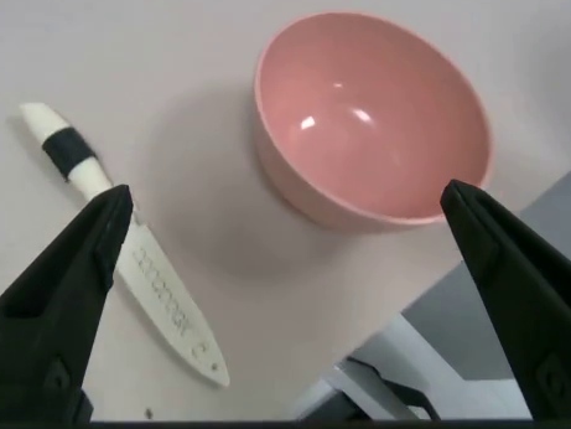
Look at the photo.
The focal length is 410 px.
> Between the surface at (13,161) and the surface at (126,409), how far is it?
That's roughly 6.5 in.
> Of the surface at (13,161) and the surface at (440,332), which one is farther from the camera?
The surface at (440,332) is farther.
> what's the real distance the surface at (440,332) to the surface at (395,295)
approx 30.2 in
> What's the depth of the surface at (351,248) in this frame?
11.3 in from the camera.
